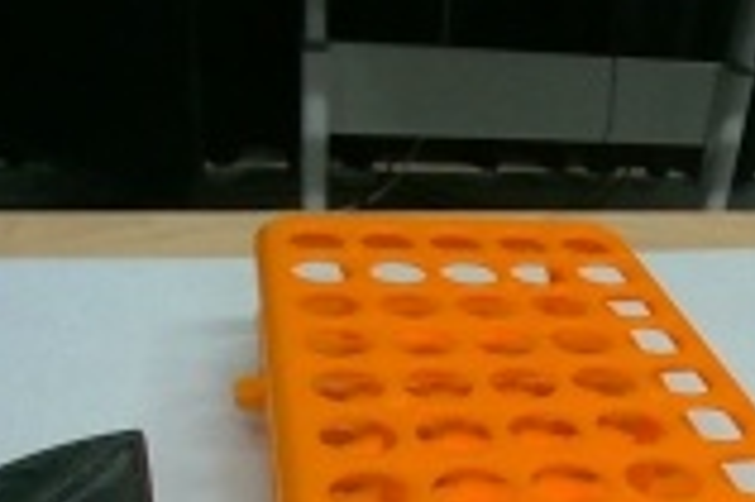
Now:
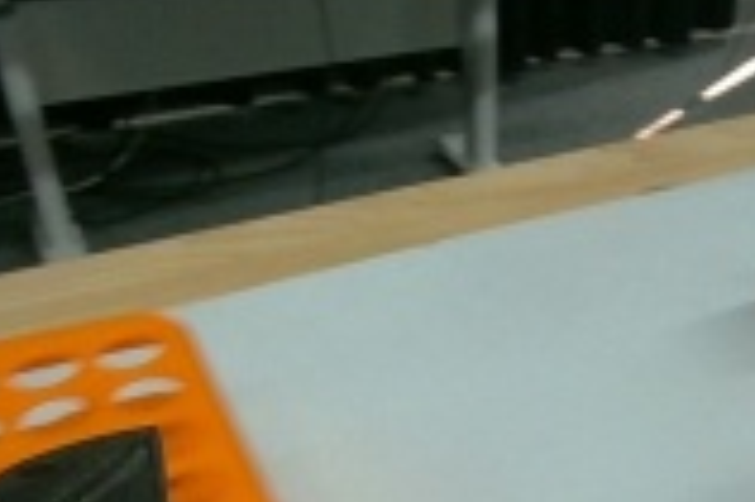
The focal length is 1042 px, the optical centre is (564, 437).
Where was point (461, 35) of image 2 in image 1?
[707, 137]
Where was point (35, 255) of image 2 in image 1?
hidden
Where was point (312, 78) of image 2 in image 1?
[556, 156]
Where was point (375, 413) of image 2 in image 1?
[733, 357]
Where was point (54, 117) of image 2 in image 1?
[335, 145]
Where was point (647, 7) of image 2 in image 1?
out of view
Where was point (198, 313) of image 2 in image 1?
hidden
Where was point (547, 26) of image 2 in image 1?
out of view
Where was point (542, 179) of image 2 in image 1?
out of view
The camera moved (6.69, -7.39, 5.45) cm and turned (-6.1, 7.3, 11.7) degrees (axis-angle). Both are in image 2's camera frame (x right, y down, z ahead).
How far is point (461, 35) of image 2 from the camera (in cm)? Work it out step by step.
Same point in image 1: (707, 137)
Lens distortion: small
Without the rotation = (707, 137) rotated by (6.1, -7.3, -11.7) degrees = (500, 5)
Disparity in x = 500 − 461 = 39 px
Pixels from centre = 500 − 564 = -64 px
Depth = (focal length × move right − pixels from centre × move ahead) / disparity = (1042 × 6.69 − (-64) × 5.45) / 39 = (6970.98 − (-348.8)) / 39 = 7319.78 / 39 = 187.7 cm
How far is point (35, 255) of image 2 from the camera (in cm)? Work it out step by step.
Same point in image 1: hidden, so can't triangulate
Estimated depth ≈ 170.3 cm
